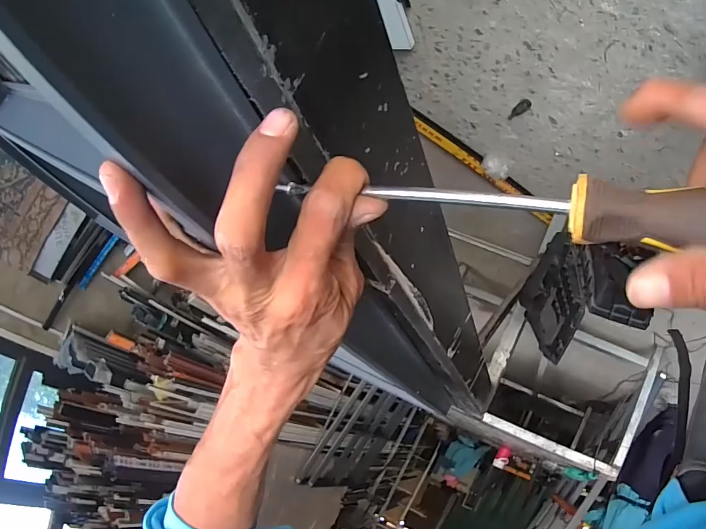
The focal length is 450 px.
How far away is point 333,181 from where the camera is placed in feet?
0.590

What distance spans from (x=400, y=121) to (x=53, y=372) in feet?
8.728

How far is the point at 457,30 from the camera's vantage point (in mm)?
986

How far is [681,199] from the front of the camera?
0.402ft

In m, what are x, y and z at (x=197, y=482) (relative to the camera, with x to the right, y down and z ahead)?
(-0.116, 0.147, 0.273)

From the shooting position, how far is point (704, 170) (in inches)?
5.29

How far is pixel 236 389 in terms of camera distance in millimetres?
257

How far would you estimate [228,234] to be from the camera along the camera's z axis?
0.504 feet

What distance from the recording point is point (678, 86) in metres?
0.115

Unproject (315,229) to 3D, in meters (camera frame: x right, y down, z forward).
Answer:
(-0.015, -0.014, 0.177)

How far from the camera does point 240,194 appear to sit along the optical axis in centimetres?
15.1

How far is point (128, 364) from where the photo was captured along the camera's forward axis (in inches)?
86.34

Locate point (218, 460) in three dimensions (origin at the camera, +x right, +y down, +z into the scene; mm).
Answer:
(-94, 126, 267)
